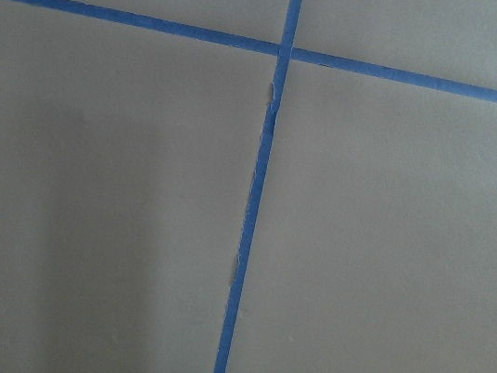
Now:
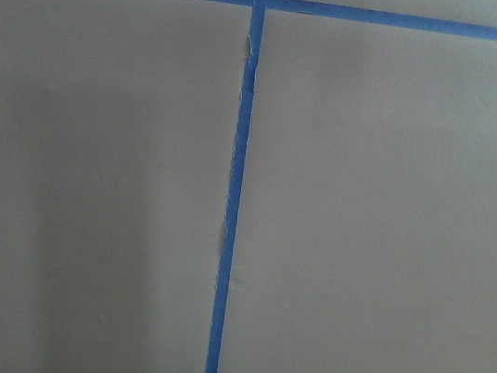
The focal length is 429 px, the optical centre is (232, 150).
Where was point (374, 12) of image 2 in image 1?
[388, 69]
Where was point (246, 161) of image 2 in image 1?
[261, 198]
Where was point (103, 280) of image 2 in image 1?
[118, 302]
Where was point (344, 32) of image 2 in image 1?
[360, 85]
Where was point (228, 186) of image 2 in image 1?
[243, 219]
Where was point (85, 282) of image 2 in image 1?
[101, 302]
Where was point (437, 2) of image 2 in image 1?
[446, 64]
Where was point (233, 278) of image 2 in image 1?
[241, 308]
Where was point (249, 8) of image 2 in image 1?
[275, 57]
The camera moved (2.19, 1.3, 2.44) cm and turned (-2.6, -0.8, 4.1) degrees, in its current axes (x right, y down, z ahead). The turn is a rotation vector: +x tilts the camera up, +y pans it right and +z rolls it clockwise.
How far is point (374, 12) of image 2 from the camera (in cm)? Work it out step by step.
Match in image 1: (388, 69)
Lens distortion: small
With the camera's turn undone = (388, 69) rotated by (2.6, 0.8, -4.1) degrees = (389, 37)
Parallax in y = 37 - 12 = 25 px
Pixels from centre = 37 - 150 = -113 px
Depth = (focal length · move down - pixels from centre · move ahead) / parallax = (429 · 1.3 - (-113) · 2.44) / 25 = (557.7 - (-275.72)) / 25 = 833.42 / 25 = 33.3 cm
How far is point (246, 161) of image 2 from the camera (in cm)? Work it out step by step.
Match in image 1: (261, 198)
Lens distortion: small
With the camera's turn undone = (261, 198) rotated by (2.6, 0.8, -4.1) degrees = (270, 176)
Parallax in x = 270 - 246 = 24 px
Pixels from centre = 270 - 232 = 38 px
Depth = (focal length · move right - pixels from centre · move ahead) / parallax = (429 · 2.19 - 38 · 2.44) / 24 = (939.51 - 92.72) / 24 = 846.79 / 24 = 35.3 cm
